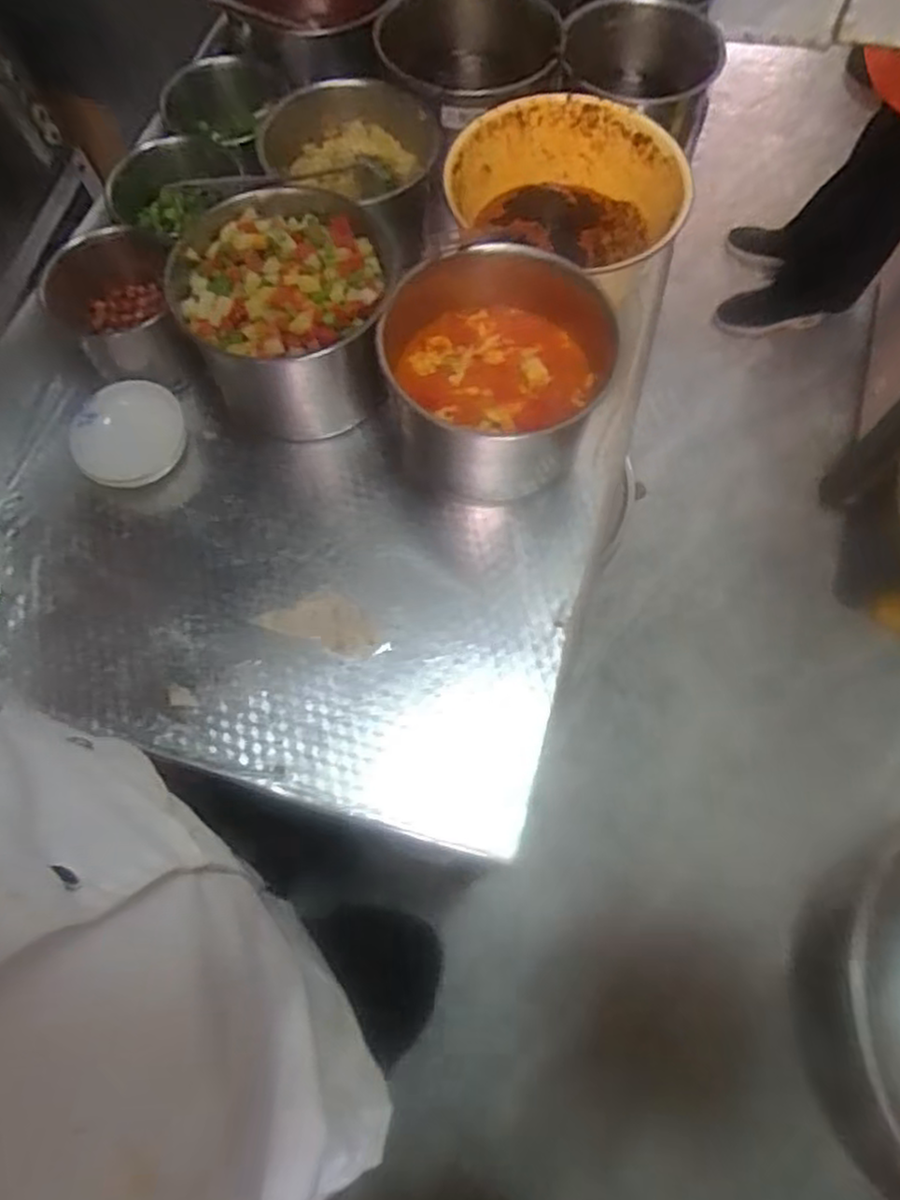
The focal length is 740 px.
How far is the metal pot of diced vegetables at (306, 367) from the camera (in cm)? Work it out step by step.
Endpoints: (280, 186), (280, 439)
True size ≈ 20.2 cm
Apparent size = 439 − 186 = 253 px
Depth = focal length × true size / apparent size = 740 × 20.2 / 253 = 59.1 cm
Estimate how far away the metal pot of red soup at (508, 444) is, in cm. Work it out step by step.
Endpoints: (494, 244), (494, 505)
True size ≈ 20.4 cm
Apparent size = 505 − 244 = 261 px
Depth = focal length × true size / apparent size = 740 × 20.4 / 261 = 57.8 cm
